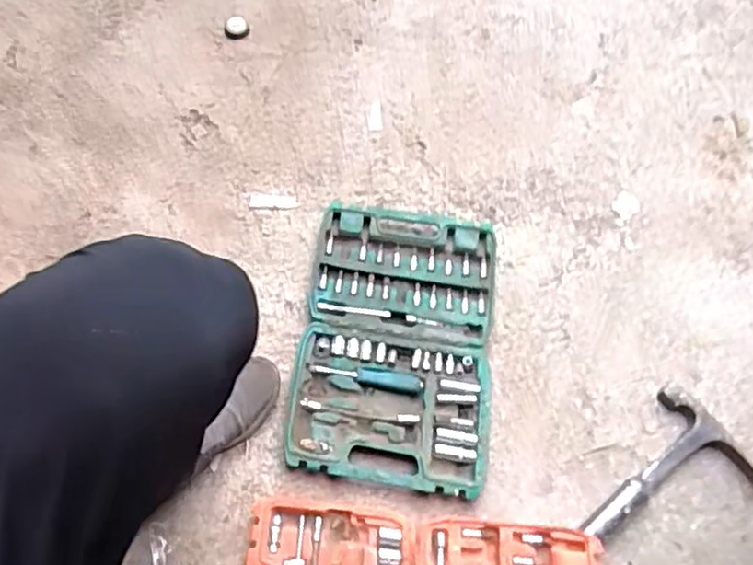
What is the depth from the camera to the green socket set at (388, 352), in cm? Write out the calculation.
Edges: (388, 209), (388, 486)
Real size across the line of sight ≈ 38.3 cm
Apparent size = 486 - 209 = 277 px
Focal length ≈ 640 px
Depth = focal length * real size / apparent size = 640 * 38.3 / 277 = 88.5 cm
